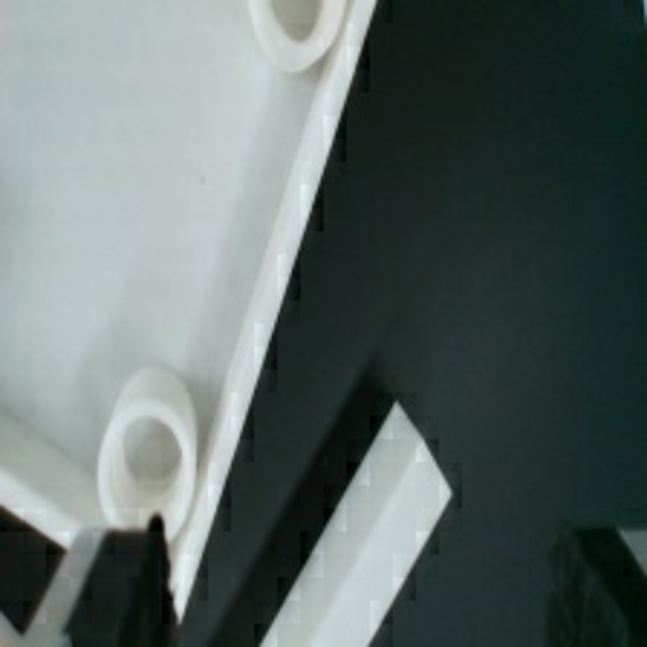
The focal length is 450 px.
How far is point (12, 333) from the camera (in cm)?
17.2
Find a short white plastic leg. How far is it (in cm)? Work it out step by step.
Position in the image: (154, 417)
Edge pixels: (102, 453), (194, 453)
Apparent span = 194 − 102 = 92 px
Actual span ≈ 3.4 cm
Distance from the camera = focal length × actual span ÷ apparent span = 450 × 3.4 ÷ 92 = 16.6 cm
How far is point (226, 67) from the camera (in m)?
0.18
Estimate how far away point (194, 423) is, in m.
0.18
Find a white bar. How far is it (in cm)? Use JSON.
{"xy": [400, 495], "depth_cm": 19.4}
